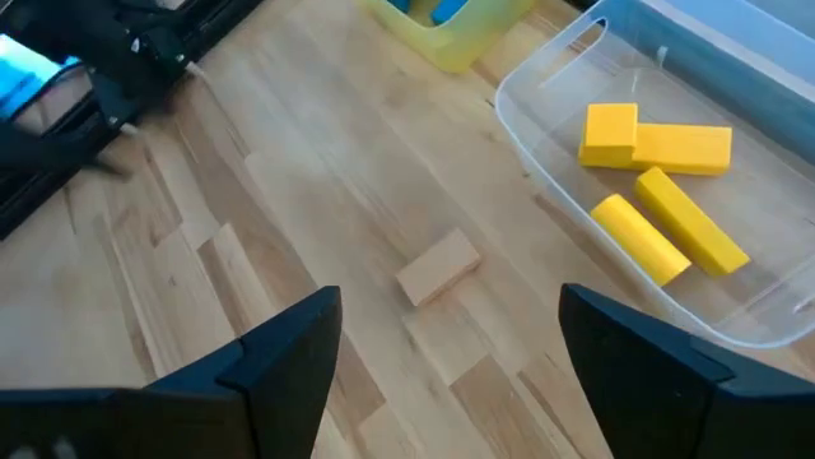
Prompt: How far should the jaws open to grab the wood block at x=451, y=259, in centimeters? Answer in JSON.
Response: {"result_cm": 3.2}

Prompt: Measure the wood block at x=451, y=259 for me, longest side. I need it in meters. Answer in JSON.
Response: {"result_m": 0.061}

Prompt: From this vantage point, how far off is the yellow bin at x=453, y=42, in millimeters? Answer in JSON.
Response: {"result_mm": 334}

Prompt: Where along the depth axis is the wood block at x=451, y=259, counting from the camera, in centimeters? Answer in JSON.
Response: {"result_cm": 30.7}

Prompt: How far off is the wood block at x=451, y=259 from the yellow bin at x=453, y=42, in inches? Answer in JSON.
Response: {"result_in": 6.9}

